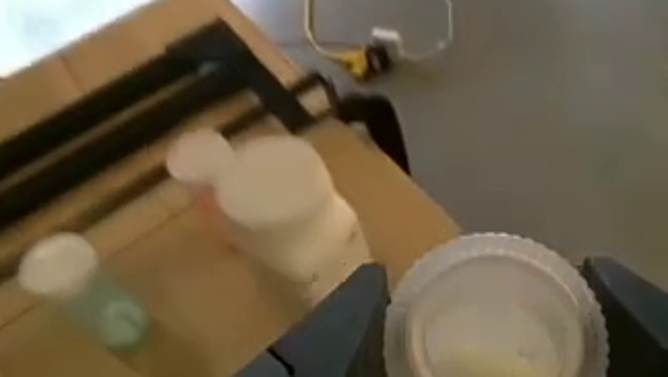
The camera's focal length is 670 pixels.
Say the depth of the point at (662, 110). Answer in inches. Round it. Digits only.
Answer:
60
Between the point at (640, 373) and the point at (195, 9), which is at greater depth?
Answer:
point at (195, 9)
depth check: the point at (52, 94) vs the point at (627, 185), which is farther
Answer:
point at (627, 185)
How far is the point at (94, 291) located from the point at (627, 185) in inches? Round it. Digits only.
Answer:
54
Checking: how far is the point at (94, 291) from my camera right now in inches? Round it. Digits only.
Answer:
11
What's the range from the camera to the point at (257, 295) in inches? Round it. Digits only.
Answer:
12
Distance, the point at (195, 9) to the point at (640, 373) in inches? Round it. Digits only.
Answer:
27
How far is the point at (52, 94) from the point at (257, 295) in inches? Round it. Digits only.
Answer:
17
